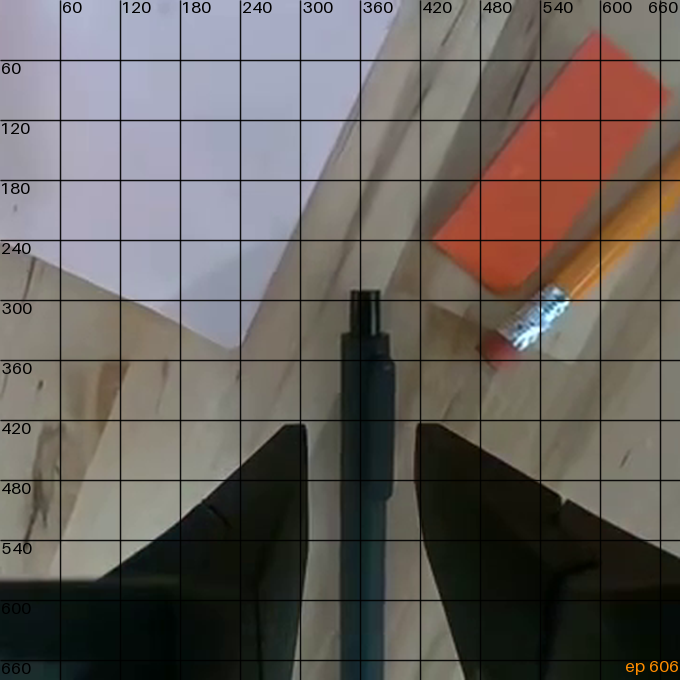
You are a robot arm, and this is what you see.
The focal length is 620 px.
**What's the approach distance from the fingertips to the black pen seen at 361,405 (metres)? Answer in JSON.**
{"result_m": 0.020}

